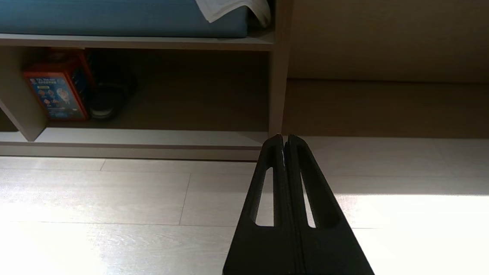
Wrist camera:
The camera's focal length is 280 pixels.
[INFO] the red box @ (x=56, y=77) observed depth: 869 mm.
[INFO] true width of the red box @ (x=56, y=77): 168 mm.
